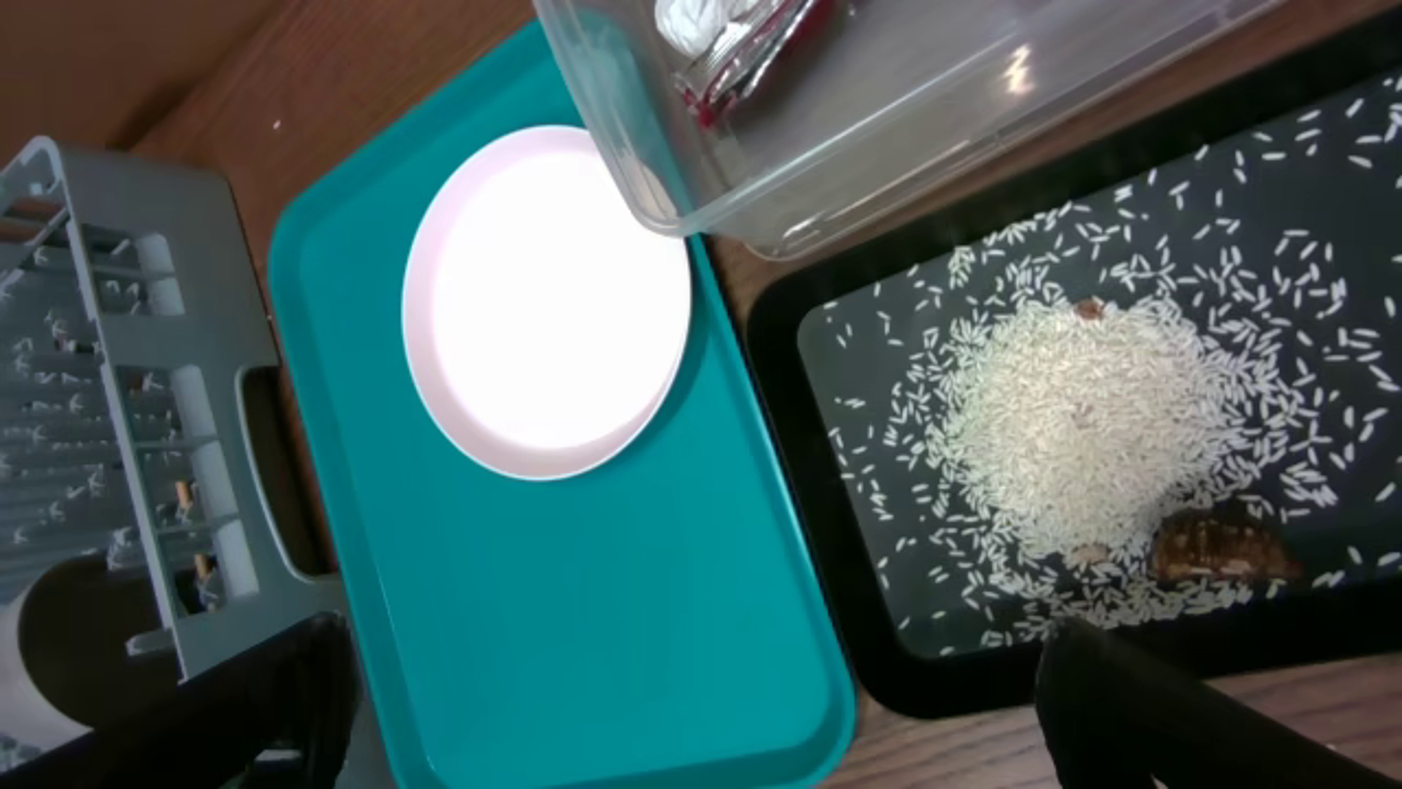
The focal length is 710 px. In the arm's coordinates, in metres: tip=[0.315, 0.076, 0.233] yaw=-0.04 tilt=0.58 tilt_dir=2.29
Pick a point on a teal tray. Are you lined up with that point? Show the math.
Teal tray: pixel (592, 612)
Going straight down, the gripper lands at: (919, 463)
Gap right in the picture ≈ -0.170 m
Gap up in the picture ≈ -0.092 m
Picture right, in the arm's axes = (cos(yaw), sin(yaw)) = (cos(-0.04), sin(-0.04)) = (0.999, -0.040)
Picture up, in the arm's axes = (-sin(yaw), cos(yaw)) = (0.040, 0.999)
Move = gap right * picture right + gap up * picture up = -0.170 * (0.999, -0.040) + (-0.092) * (0.040, 0.999) = (-0.174, -0.085) m
Target = tip + move = (0.315, 0.076) + (-0.174, -0.085) = (0.141, -0.009) m
Length of the move = sqrt((-0.174)^2 + (-0.085)^2) = 0.194 m
Lined up (within 0.02 m)? 0.194 >= 0.02, so no
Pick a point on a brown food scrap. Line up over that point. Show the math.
Brown food scrap: pixel (1214, 546)
Going straight down, the gripper lands at: (919, 463)
Gap right in the picture ≈ 0.105 m
Gap up in the picture ≈ -0.023 m
Picture right, in the arm's axes = (cos(yaw), sin(yaw)) = (cos(-0.04), sin(-0.04)) = (0.999, -0.040)
Picture up, in the arm's axes = (-sin(yaw), cos(yaw)) = (0.040, 0.999)
Move = gap right * picture right + gap up * picture up = 0.105 * (0.999, -0.040) + (-0.023) * (0.040, 0.999) = (0.104, -0.027) m
Target = tip + move = (0.315, 0.076) + (0.104, -0.027) = (0.419, 0.049) m
Length of the move = sqrt(0.104^2 + (-0.027)^2) = 0.107 m
Lined up already (within 0.02 m)? 0.107 >= 0.02, so no
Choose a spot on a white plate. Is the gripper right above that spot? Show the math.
White plate: pixel (548, 286)
Going straight down, the gripper lands at: (919, 463)
Gap right in the picture ≈ -0.199 m
Gap up in the picture ≈ 0.087 m
Picture right, in the arm's axes = (cos(yaw), sin(yaw)) = (cos(-0.04), sin(-0.04)) = (0.999, -0.040)
Picture up, in the arm's axes = (-sin(yaw), cos(yaw)) = (0.040, 0.999)
Move = gap right * picture right + gap up * picture up = -0.199 * (0.999, -0.040) + 0.087 * (0.040, 0.999) = (-0.195, 0.095) m
Target = tip + move = (0.315, 0.076) + (-0.195, 0.095) = (0.120, 0.171) m
Length of the move = sqrt((-0.195)^2 + 0.095^2) = 0.217 m
Lined up (within 0.02 m)? 0.217 >= 0.02, so no
